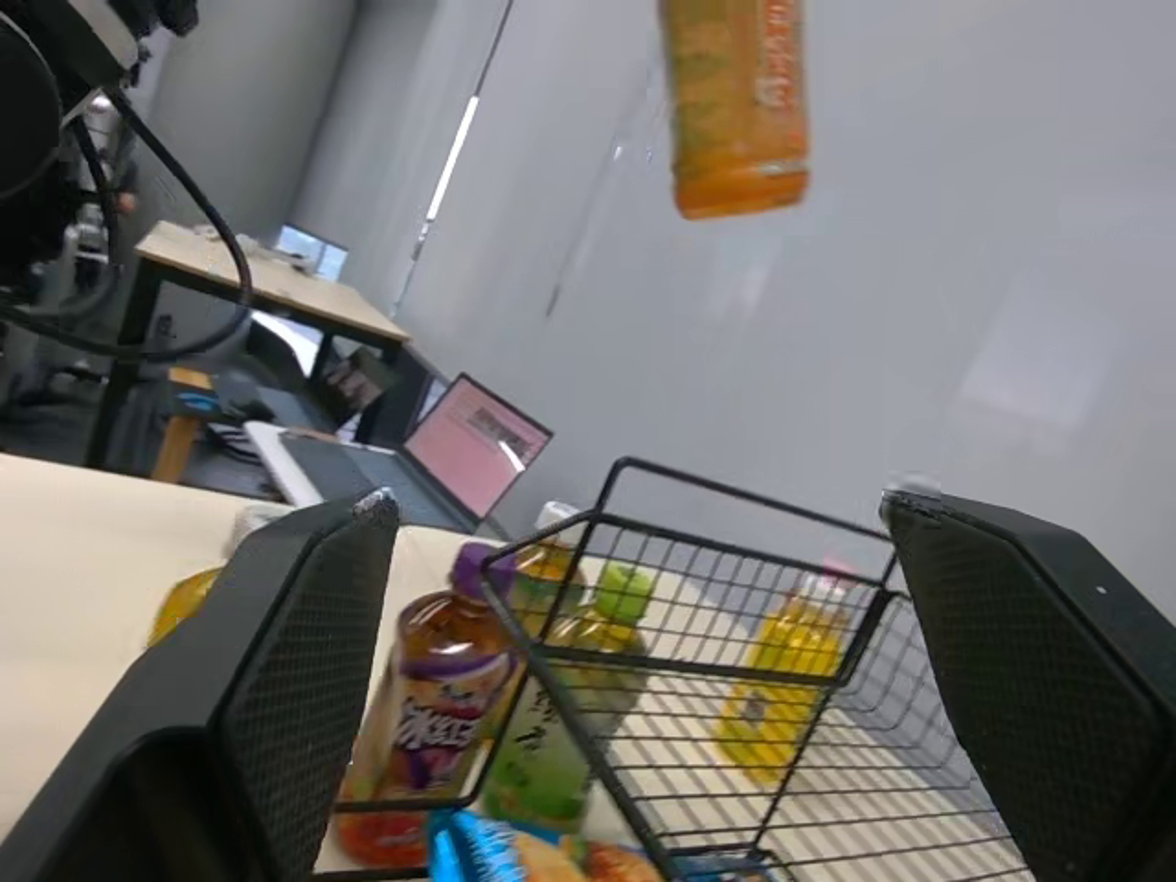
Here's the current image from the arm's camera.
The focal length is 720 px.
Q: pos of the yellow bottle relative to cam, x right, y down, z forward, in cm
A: 12.2, 20.4, 52.2
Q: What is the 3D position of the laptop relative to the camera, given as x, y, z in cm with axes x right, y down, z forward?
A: -26.9, 7.1, 125.0
